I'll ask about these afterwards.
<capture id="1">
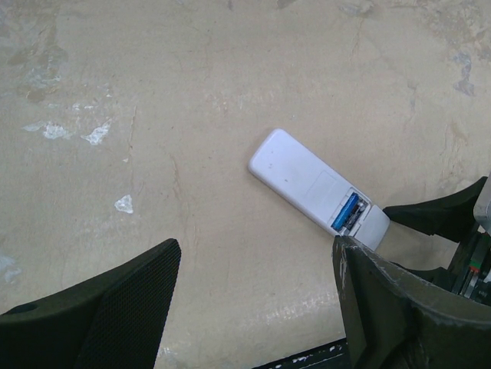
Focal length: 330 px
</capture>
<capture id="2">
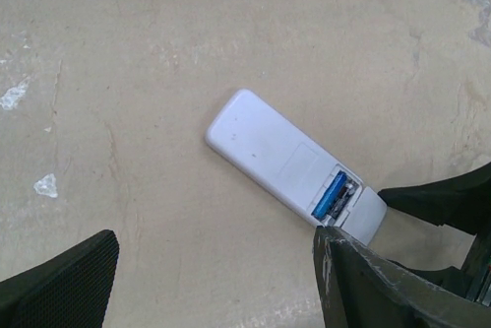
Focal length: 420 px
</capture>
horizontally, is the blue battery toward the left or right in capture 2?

right

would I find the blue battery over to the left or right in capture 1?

right

